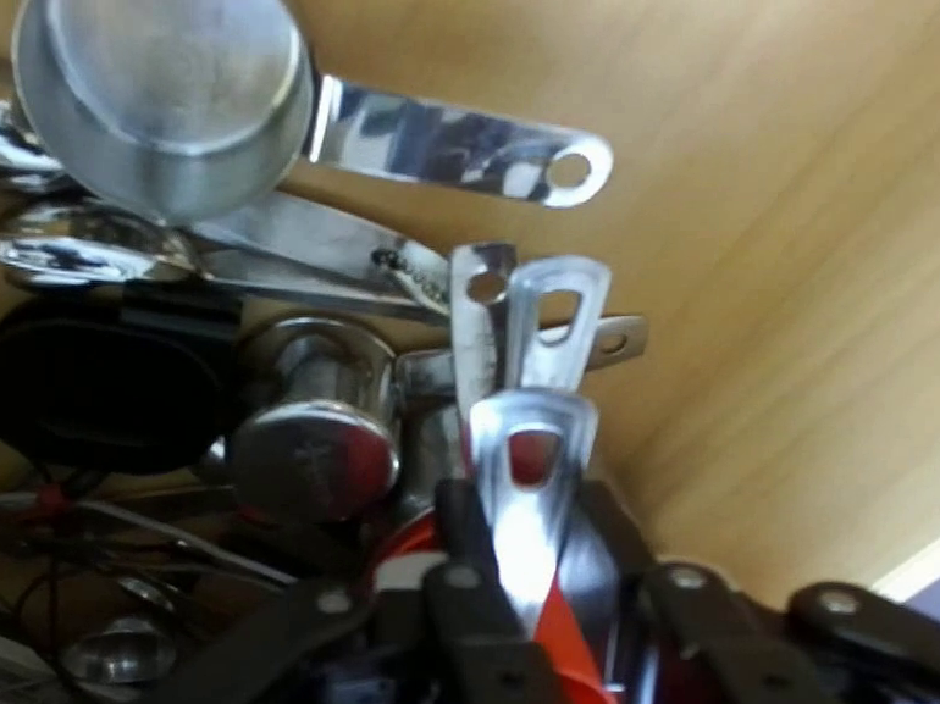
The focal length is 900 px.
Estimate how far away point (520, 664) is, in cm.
9.9
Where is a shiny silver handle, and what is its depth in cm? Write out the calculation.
Pixel: (388, 134)
Edges: (314, 117), (605, 181)
Size in the image = √((605 - 314)² + (181 - 117)²) = 298 px
Actual size ≈ 6.1 cm
Distance from the camera = focal length · actual size / size in the image = 900 · 6.1 / 298 = 18.4 cm
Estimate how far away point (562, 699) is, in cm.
9.4
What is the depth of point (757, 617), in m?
0.121
